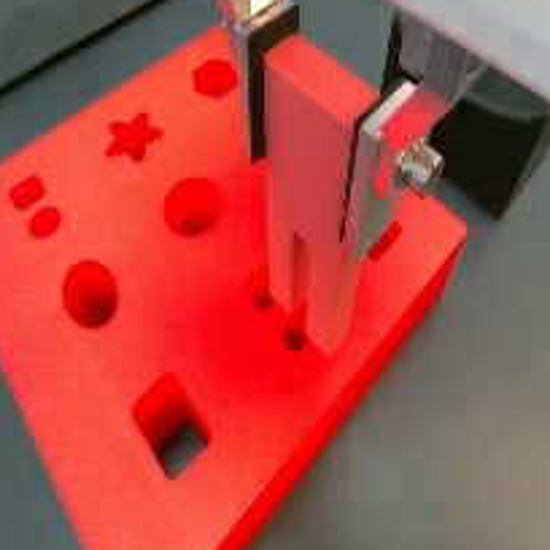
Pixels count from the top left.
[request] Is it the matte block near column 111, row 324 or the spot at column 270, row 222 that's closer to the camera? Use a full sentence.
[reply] Of the matte block near column 111, row 324 and the spot at column 270, row 222, the lower depth value goes to the spot at column 270, row 222.
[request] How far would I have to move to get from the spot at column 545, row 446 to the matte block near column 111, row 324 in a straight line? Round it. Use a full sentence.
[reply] Taking depth into account, the spot at column 545, row 446 and the matte block near column 111, row 324 are 25 cm apart.
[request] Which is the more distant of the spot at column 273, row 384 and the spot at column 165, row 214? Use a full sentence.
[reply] In this photo, of the spot at column 273, row 384 and the spot at column 165, row 214, the more distant one is the spot at column 165, row 214.
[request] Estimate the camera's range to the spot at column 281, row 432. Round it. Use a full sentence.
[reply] Looking through the camera, the spot at column 281, row 432 is about 19 cm away.
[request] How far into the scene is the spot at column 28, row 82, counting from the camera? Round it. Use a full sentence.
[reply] In this image, the depth of the spot at column 28, row 82 is roughly 39 cm.
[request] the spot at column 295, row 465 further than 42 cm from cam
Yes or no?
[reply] no
